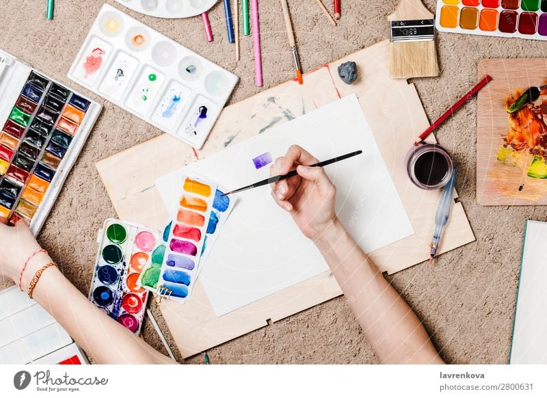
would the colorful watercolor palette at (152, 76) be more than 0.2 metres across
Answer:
no
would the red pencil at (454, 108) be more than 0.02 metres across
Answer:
no
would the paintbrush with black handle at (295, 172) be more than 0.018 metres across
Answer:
no
